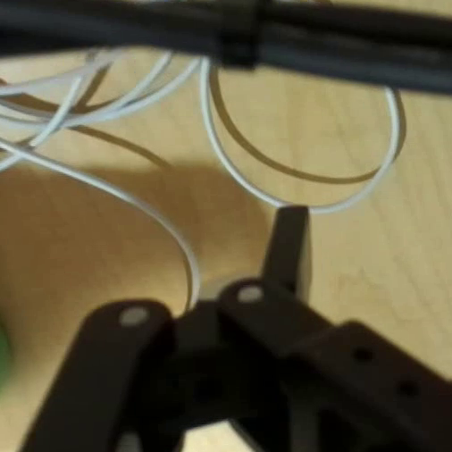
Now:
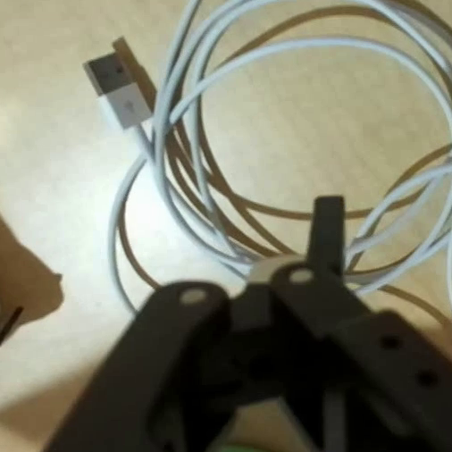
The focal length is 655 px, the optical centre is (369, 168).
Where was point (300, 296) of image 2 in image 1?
on the gripper
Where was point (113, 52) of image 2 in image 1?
out of view
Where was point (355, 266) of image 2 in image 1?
[59, 95]
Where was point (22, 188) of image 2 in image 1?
out of view
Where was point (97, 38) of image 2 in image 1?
out of view
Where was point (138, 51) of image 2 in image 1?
out of view
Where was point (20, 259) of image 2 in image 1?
out of view
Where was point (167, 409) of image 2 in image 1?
on the gripper
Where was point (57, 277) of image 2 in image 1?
out of view
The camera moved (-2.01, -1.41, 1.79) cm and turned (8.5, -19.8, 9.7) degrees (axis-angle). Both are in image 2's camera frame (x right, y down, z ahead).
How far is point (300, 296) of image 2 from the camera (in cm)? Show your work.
In image 1: it moves with the camera, so can't triangulate
Depth ≈ 11.6 cm
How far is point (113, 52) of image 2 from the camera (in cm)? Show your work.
In image 1: out of view, so can't triangulate
Depth ≈ 22.6 cm
